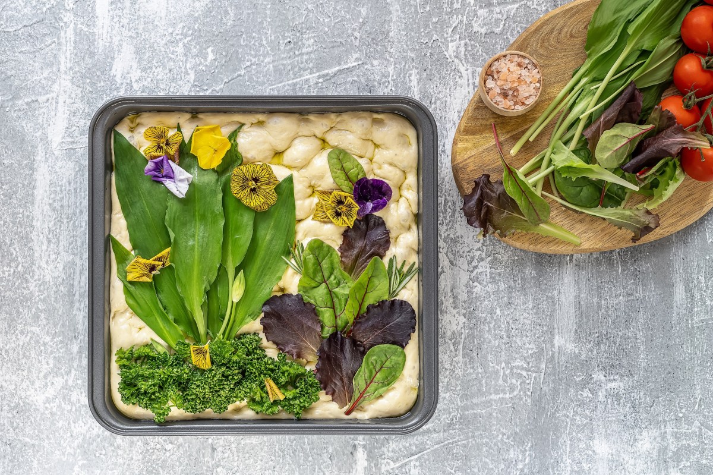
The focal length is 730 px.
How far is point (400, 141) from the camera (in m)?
0.544
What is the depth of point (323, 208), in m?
0.539
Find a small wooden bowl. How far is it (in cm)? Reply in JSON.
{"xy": [492, 103], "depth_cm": 55.1}
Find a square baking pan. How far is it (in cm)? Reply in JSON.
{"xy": [102, 264], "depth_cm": 52.6}
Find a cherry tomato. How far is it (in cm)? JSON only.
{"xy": [681, 110], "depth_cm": 53.9}
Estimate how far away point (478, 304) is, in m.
0.601
